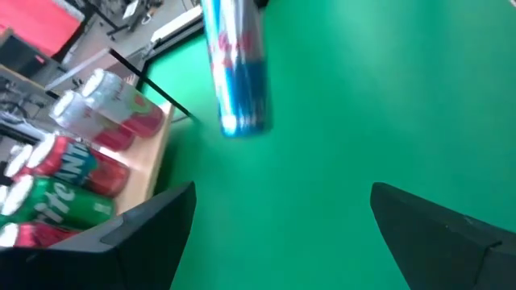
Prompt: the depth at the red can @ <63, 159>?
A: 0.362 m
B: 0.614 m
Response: A

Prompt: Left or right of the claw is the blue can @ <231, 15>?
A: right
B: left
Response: B

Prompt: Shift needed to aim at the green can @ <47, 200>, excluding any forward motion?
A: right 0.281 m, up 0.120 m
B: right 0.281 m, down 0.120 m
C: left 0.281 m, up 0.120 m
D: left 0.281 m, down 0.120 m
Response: D

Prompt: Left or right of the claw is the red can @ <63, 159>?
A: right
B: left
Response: B

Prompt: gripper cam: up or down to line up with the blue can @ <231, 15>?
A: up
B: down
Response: A

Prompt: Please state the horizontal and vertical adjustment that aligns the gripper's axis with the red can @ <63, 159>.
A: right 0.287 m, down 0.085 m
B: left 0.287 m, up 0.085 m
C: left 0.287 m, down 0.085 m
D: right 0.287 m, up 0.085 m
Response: C

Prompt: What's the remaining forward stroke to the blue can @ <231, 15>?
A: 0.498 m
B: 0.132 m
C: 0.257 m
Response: B

